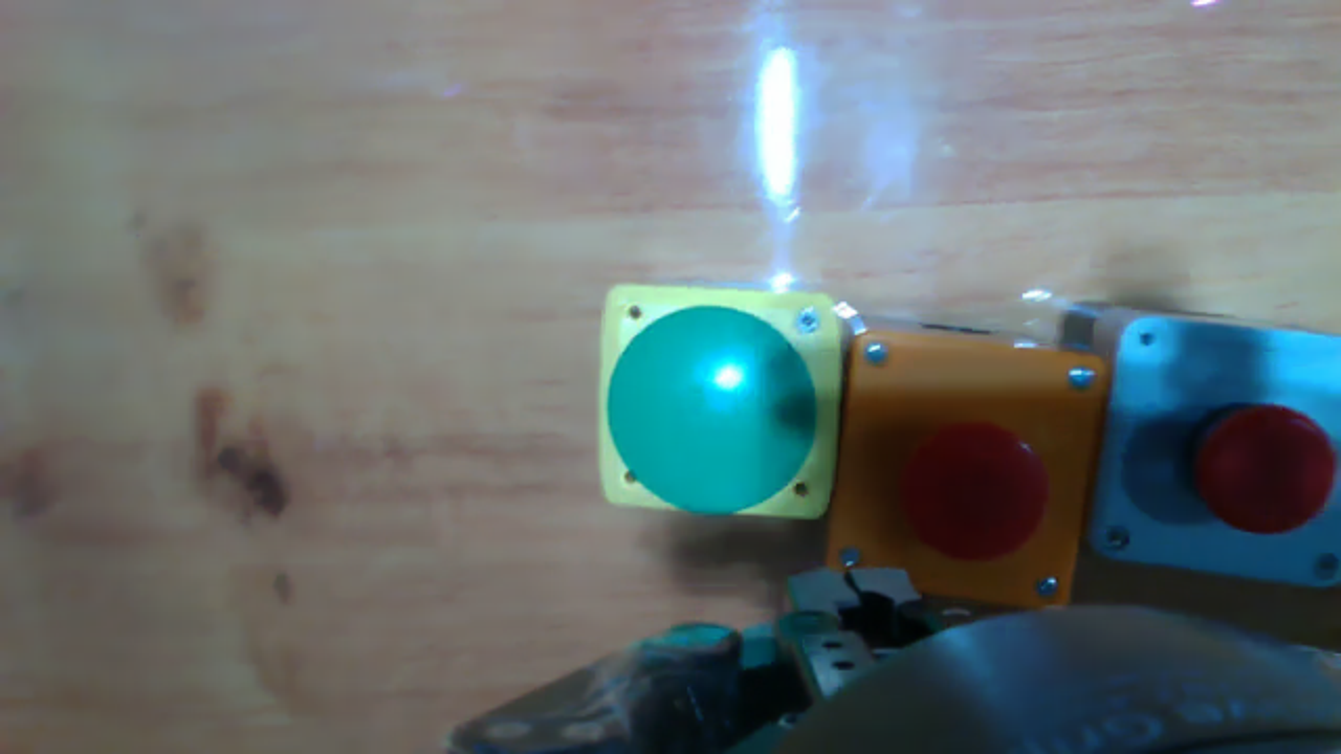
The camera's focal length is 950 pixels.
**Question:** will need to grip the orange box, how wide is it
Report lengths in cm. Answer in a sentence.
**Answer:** It's about 6.6 centimeters across.

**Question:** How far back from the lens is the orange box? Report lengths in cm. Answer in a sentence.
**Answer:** That's 25.1 centimeters.

